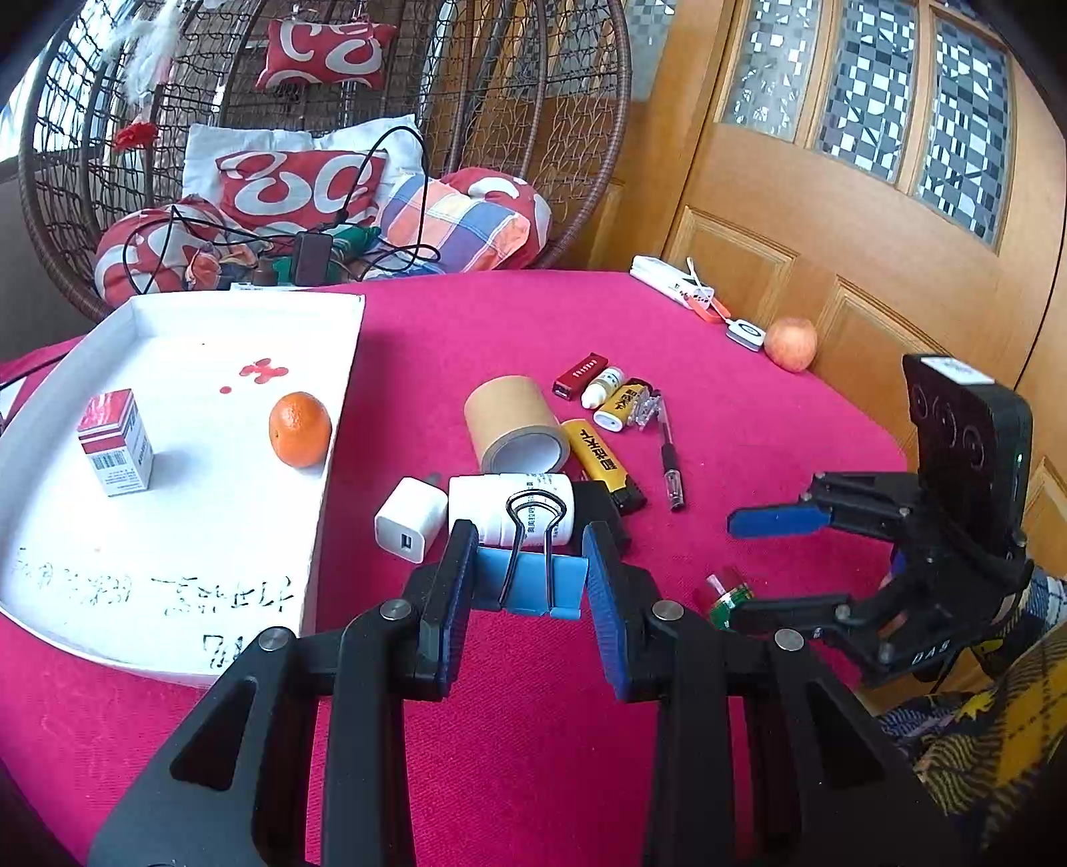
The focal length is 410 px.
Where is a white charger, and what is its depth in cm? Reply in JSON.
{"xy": [409, 522], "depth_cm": 17.3}
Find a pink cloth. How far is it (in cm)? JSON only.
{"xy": [531, 769], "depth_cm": 12.1}
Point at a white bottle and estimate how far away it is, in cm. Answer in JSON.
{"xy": [613, 377], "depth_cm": 33.2}
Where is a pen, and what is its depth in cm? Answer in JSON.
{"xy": [672, 473], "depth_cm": 26.9}
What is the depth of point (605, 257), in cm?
79.9
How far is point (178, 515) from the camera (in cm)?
15.4
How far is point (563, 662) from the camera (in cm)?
16.2
